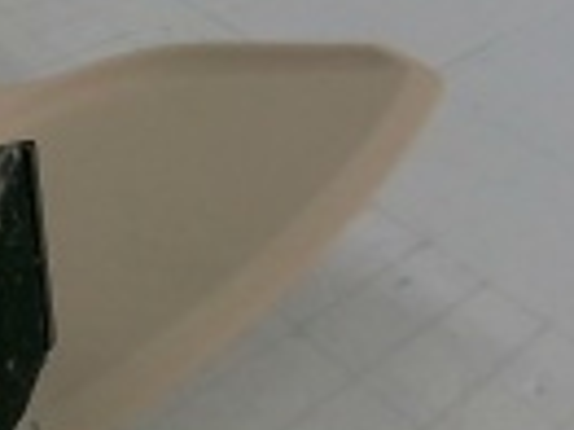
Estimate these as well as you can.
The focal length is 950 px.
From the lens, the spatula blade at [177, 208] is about 17.2 centimetres away.
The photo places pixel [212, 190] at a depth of 17.2 centimetres.
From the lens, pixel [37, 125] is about 19.9 centimetres away.
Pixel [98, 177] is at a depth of 18.7 centimetres.
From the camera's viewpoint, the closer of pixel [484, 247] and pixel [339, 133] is pixel [339, 133].
